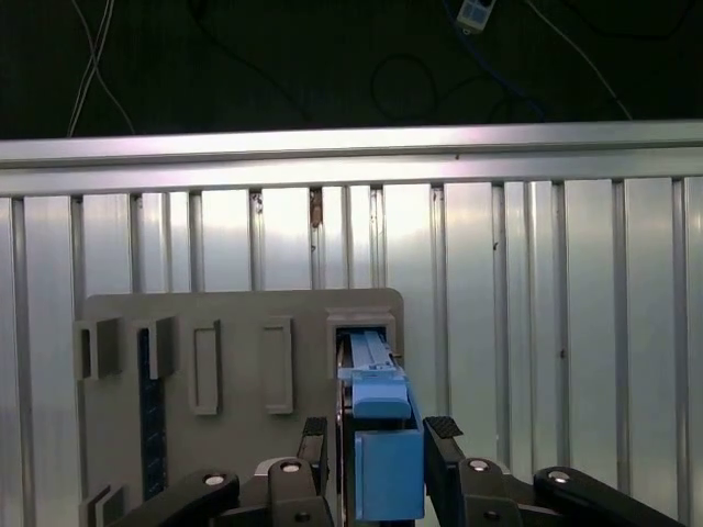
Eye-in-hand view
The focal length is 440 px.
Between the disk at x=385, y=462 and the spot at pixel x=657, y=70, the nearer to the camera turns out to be the disk at x=385, y=462.
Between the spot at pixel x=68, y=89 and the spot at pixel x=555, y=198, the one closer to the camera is the spot at pixel x=555, y=198.
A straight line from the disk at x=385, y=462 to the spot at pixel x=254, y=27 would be 123.0 cm long.
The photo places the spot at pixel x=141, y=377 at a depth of 25.4 cm.
